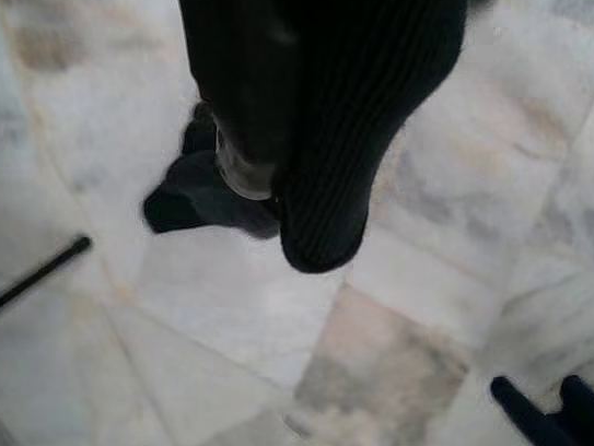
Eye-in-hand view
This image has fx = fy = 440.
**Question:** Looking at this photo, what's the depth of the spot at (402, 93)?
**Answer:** about 69 mm

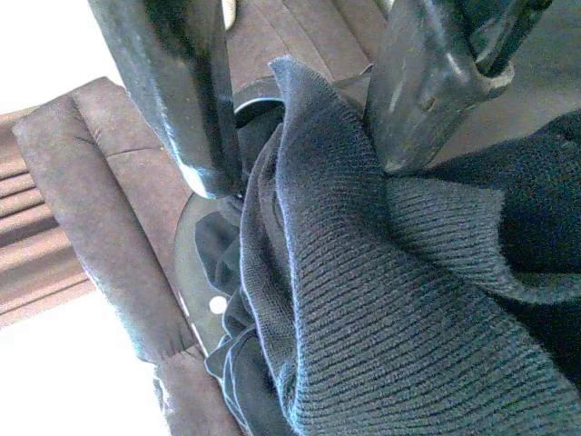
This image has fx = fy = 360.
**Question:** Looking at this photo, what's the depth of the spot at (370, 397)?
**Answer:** about 63 mm

